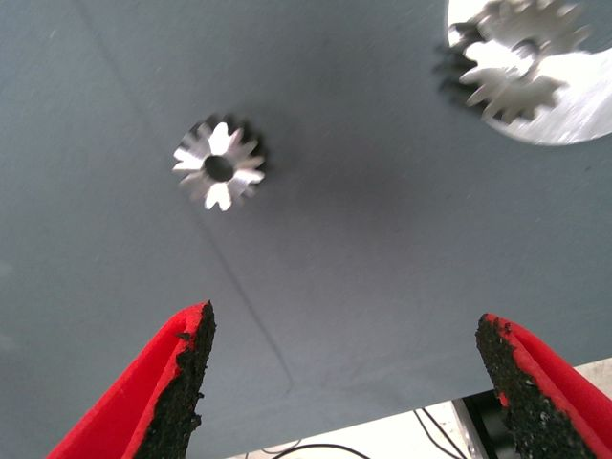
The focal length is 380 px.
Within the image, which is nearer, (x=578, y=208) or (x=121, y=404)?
(x=121, y=404)

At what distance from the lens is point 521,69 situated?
0.183 meters

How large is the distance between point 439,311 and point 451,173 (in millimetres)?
103

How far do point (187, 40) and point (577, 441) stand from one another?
0.637 ft

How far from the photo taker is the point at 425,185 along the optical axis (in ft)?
0.704

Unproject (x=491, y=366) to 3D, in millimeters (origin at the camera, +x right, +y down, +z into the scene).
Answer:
(43, 32, 90)

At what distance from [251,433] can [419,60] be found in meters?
0.312

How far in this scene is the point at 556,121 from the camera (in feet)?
0.652

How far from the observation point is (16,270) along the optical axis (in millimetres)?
228

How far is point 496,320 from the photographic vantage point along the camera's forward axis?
3.53 inches

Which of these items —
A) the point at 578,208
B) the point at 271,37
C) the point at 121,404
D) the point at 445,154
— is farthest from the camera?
the point at 578,208

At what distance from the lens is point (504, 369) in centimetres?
8.3

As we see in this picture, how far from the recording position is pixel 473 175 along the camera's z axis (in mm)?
213

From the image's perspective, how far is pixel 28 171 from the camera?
0.198 meters

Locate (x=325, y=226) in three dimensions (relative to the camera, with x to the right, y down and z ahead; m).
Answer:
(0.008, -0.005, 0.224)

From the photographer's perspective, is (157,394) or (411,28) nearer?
(157,394)

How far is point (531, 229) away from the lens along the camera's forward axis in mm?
234

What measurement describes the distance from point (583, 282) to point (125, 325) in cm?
31.8

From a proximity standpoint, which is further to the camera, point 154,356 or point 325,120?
point 325,120

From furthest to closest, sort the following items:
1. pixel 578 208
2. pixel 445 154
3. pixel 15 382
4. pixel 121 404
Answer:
1. pixel 15 382
2. pixel 578 208
3. pixel 445 154
4. pixel 121 404

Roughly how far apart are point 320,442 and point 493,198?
0.261 meters

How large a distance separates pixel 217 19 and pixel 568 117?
0.186 meters

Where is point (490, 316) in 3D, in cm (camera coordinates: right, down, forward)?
(4.4, 2.1, 9.2)
